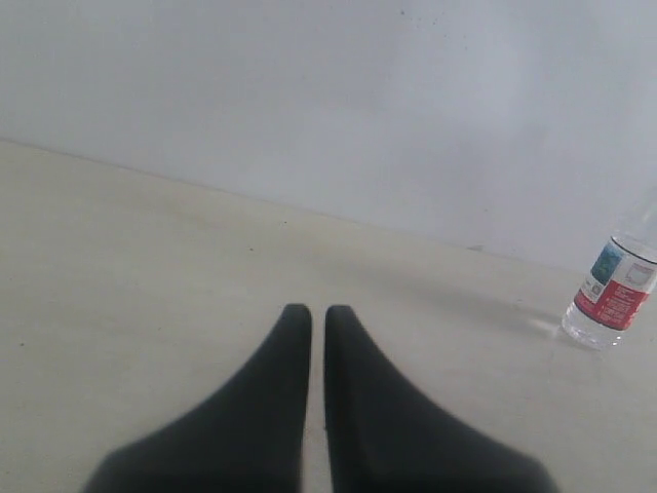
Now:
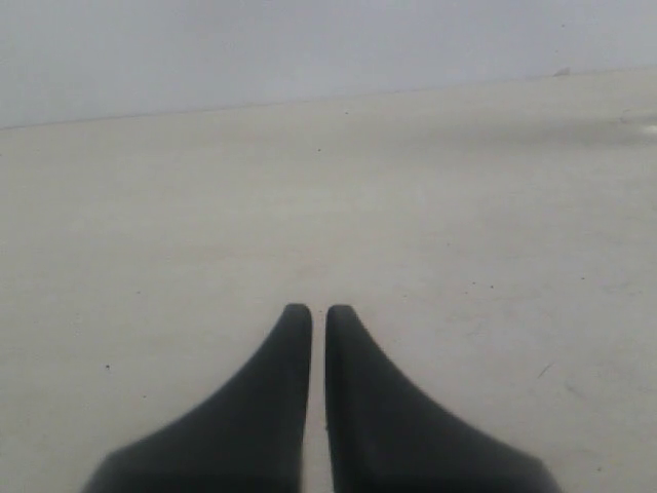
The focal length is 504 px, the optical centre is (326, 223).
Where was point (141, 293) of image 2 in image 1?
[23, 345]
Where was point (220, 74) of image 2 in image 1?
[179, 147]
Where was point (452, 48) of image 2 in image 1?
[392, 198]
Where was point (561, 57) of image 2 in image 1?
[477, 236]
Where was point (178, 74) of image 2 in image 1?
[138, 133]
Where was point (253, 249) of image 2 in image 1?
[157, 331]
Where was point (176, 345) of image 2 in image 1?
[43, 415]
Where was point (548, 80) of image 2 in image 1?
[463, 252]
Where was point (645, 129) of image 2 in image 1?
[530, 323]
